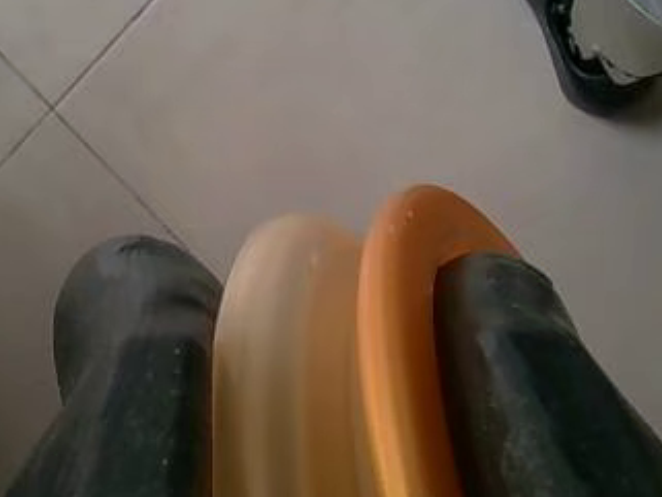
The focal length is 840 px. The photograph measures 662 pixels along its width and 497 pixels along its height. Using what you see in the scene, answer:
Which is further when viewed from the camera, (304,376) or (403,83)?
(403,83)

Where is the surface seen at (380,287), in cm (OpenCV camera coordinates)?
(0.5, 0.4, 8.3)

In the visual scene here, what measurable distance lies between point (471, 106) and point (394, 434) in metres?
0.54

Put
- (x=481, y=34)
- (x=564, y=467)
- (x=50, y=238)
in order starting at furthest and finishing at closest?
(x=50, y=238)
(x=481, y=34)
(x=564, y=467)

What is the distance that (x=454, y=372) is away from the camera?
74 mm

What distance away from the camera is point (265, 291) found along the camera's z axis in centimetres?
8.8

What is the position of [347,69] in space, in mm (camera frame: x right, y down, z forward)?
(11, -127, 594)

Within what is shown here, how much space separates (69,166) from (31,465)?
2.008 feet

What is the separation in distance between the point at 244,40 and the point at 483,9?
6.58 inches

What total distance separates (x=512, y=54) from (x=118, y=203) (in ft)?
1.03

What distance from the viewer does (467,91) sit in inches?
23.20

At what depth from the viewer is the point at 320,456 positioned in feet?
0.24

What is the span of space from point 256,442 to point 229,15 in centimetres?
55.4

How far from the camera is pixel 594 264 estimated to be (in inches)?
24.34

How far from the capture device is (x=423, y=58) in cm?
58.6

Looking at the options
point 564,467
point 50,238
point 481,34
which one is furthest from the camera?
point 50,238

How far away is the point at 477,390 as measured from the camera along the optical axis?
7.0 cm

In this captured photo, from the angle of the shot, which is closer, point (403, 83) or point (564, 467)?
point (564, 467)

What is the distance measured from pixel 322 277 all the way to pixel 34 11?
0.59 m

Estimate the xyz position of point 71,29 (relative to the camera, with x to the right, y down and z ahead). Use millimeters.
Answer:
(-194, -164, 609)

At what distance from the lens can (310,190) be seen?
62.2cm

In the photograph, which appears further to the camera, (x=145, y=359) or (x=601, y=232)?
(x=601, y=232)

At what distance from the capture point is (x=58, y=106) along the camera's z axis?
62.8cm
